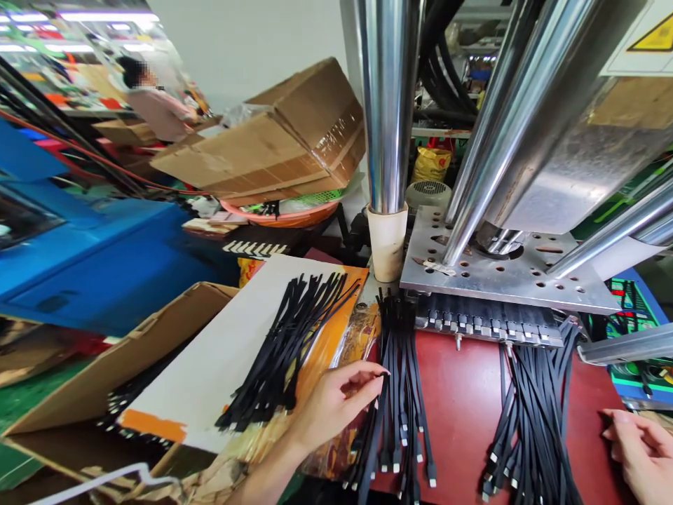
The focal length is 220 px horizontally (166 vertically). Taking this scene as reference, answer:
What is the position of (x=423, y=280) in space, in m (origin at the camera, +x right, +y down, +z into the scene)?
(0.118, 0.051, 0.281)

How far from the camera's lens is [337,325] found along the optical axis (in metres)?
0.417

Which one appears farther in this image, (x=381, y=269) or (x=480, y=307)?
(x=381, y=269)

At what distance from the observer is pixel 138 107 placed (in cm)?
183.8

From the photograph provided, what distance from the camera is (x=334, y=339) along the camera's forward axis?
0.400 meters

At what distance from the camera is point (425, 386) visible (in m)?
0.319

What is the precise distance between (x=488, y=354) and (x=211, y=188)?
78.7cm

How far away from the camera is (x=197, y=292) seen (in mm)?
781

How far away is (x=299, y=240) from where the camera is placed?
679 mm

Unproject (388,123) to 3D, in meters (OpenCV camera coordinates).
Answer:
(0.052, -0.167, 0.208)

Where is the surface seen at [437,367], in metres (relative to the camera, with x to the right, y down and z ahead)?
(0.168, 0.254, 0.336)

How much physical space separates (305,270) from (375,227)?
263 millimetres

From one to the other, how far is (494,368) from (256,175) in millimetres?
666

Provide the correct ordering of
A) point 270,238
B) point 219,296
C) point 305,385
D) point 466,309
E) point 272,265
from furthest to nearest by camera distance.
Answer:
point 219,296 → point 270,238 → point 272,265 → point 305,385 → point 466,309

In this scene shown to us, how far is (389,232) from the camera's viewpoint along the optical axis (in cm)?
32.6

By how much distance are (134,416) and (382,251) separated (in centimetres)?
46.4

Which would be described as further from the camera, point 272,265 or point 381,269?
point 272,265

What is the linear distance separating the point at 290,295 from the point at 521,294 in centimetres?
41.3

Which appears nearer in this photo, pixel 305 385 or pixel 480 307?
pixel 480 307

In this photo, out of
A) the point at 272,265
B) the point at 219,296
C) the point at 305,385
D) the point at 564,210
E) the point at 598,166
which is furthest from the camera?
the point at 219,296

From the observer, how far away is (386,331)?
1.276ft

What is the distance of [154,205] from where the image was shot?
858 mm

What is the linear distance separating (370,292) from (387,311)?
67 mm
